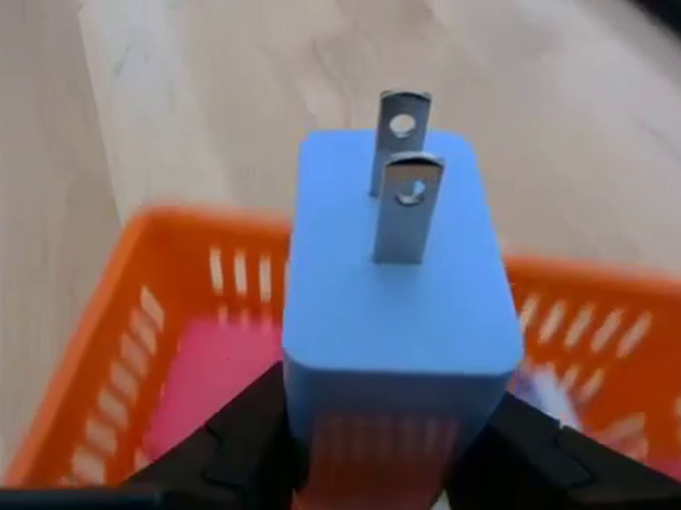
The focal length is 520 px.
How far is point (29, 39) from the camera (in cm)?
27.3
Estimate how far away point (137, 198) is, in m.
0.213
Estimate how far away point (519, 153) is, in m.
0.229
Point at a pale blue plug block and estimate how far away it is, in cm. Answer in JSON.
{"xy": [403, 343], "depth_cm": 6.0}
